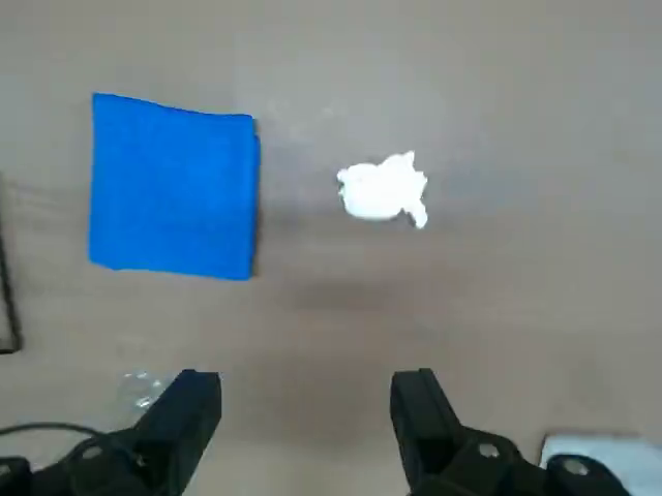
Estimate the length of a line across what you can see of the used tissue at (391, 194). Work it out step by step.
True size ≈ 9.2 cm
Edges: (344, 204), (424, 188)
Apparent size = √((424 - 344)² + (204 - 188)²) = 82 px
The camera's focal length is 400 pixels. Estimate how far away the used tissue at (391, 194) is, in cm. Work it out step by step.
Depth = focal length × true size / apparent size = 400 × 9.2 / 82 = 44.9 cm
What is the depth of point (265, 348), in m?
0.501
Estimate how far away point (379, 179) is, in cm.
44.5
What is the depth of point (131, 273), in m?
0.479
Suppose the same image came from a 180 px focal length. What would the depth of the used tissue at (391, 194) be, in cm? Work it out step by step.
Depth = focal length × true size / apparent size = 180 × 9.2 / 82 = 20.2 cm
